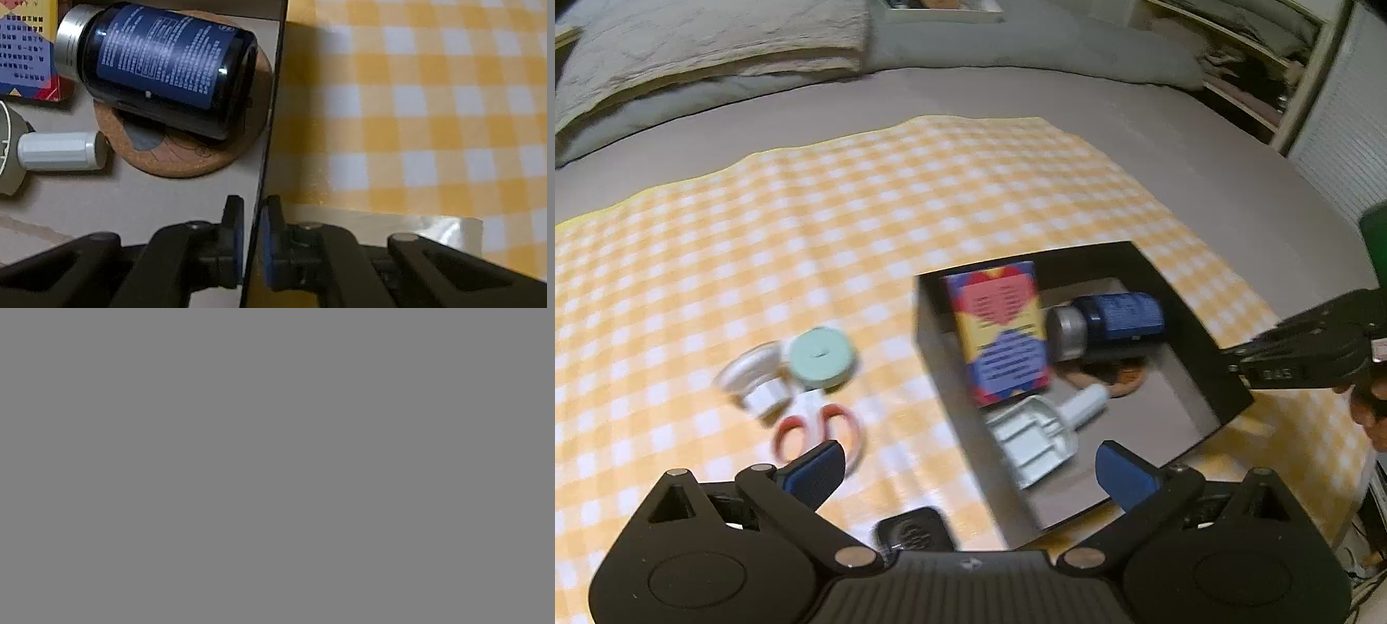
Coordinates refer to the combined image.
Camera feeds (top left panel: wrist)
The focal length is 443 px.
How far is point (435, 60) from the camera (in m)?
0.250
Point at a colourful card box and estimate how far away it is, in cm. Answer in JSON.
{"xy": [15, 15], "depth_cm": 20.9}
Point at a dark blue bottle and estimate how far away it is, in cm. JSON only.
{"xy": [163, 63], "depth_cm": 18.1}
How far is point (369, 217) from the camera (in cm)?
21.1
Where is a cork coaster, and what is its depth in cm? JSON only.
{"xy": [182, 152], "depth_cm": 21.6}
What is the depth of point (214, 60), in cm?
17.9
